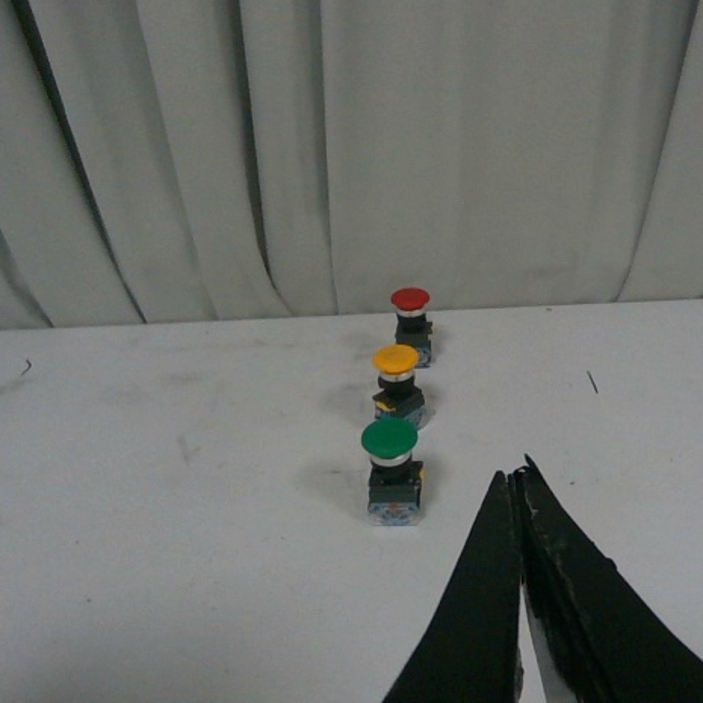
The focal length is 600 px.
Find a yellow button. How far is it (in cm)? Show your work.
Position in the image: (395, 359)
Endpoints: (374, 359), (418, 359)
Size in the image = 418 − 374 = 44 px
True size ≈ 3.6 cm
Distance from the camera = focal length × true size / size in the image = 600 × 3.6 / 44 = 49.1 cm
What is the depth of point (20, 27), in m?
0.53
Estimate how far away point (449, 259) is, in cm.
66.9
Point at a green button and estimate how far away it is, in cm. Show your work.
Position in the image: (387, 437)
Endpoints: (362, 438), (416, 438)
Size in the image = 416 − 362 = 54 px
True size ≈ 3.6 cm
Distance from the camera = focal length × true size / size in the image = 600 × 3.6 / 54 = 40.0 cm
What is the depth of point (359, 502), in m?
0.46
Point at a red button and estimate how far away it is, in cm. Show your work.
Position in the image: (411, 298)
Endpoints: (390, 299), (430, 299)
Size in the image = 430 − 390 = 40 px
True size ≈ 3.8 cm
Distance from the camera = focal length × true size / size in the image = 600 × 3.8 / 40 = 57.0 cm
